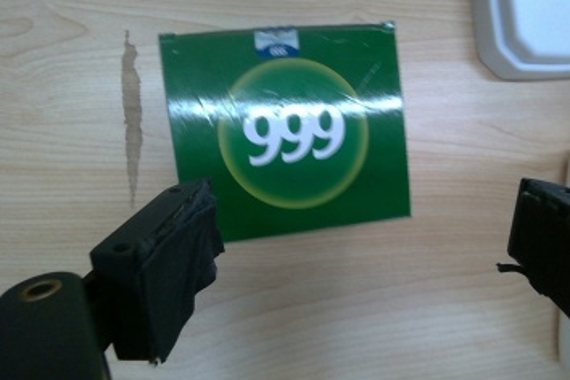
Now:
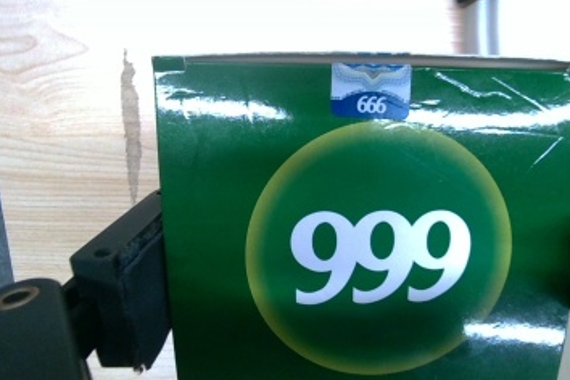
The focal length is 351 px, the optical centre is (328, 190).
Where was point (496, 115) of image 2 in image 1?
moved
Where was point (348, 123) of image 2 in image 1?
moved
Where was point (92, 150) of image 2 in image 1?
[89, 138]
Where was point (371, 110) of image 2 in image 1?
moved
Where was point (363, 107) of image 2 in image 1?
moved
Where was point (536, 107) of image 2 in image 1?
moved
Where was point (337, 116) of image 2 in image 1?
moved
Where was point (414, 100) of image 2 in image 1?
moved
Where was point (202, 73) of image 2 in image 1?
moved
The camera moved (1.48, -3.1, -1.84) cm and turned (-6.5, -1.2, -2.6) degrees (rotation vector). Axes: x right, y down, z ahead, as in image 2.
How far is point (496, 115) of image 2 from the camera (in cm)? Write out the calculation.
Same point in image 1: it moved, so can't triangulate
Estimated depth ≈ 6.9 cm
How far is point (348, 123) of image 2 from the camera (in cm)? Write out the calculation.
Same point in image 1: it moved, so can't triangulate
Estimated depth ≈ 6.7 cm
